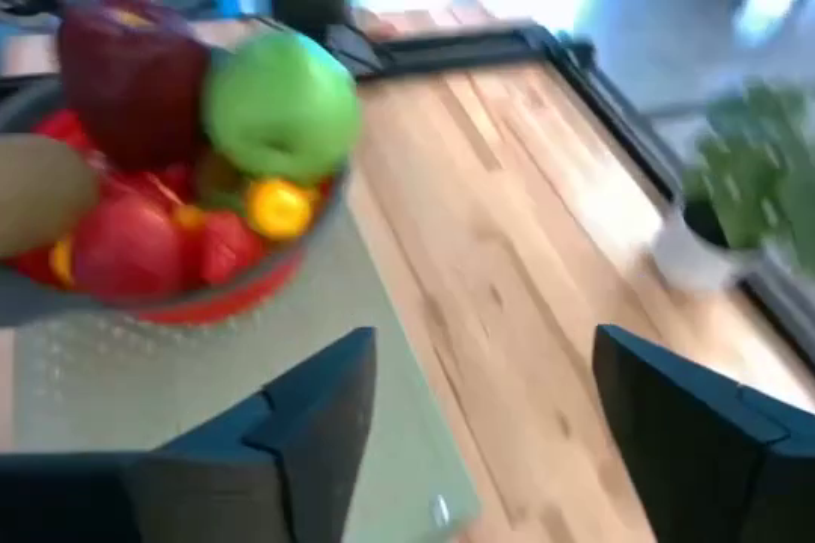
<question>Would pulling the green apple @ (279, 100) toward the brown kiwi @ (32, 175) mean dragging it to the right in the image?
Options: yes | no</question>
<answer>no</answer>
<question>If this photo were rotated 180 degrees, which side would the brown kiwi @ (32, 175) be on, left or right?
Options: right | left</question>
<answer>right</answer>
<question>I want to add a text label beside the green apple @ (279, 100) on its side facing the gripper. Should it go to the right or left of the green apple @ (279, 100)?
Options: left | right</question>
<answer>right</answer>
